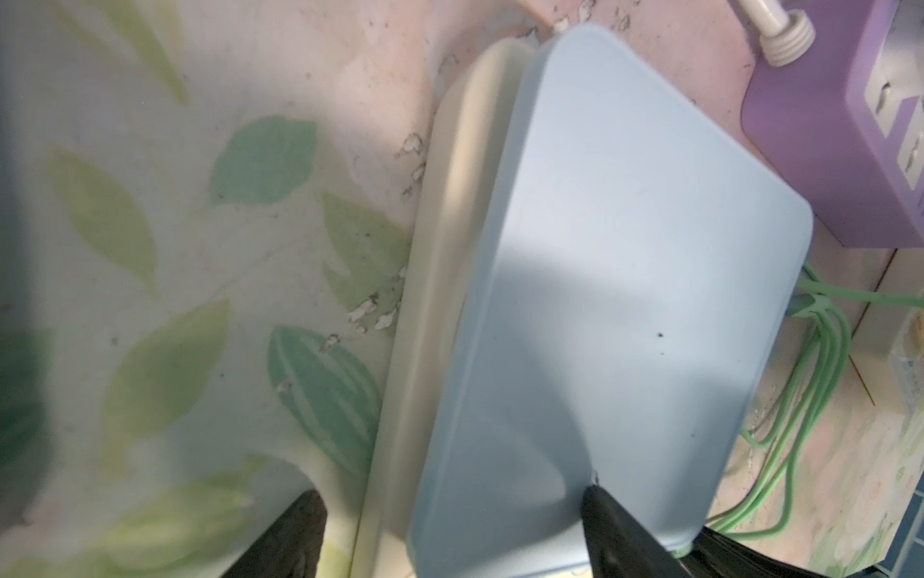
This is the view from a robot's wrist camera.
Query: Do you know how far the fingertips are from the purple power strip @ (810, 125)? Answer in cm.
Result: 18.7cm.
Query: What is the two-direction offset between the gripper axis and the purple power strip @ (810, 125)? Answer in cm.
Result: 14.1cm to the right, then 9.1cm up.
